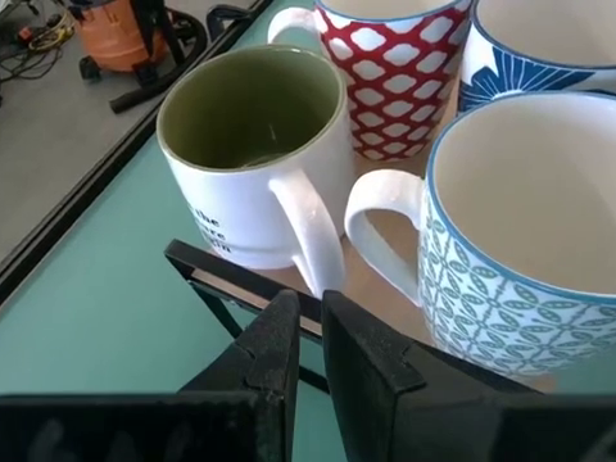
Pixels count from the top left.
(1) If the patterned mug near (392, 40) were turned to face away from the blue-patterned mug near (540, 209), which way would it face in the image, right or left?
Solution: left
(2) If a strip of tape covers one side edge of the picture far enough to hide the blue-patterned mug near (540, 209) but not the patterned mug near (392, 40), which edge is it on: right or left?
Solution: right
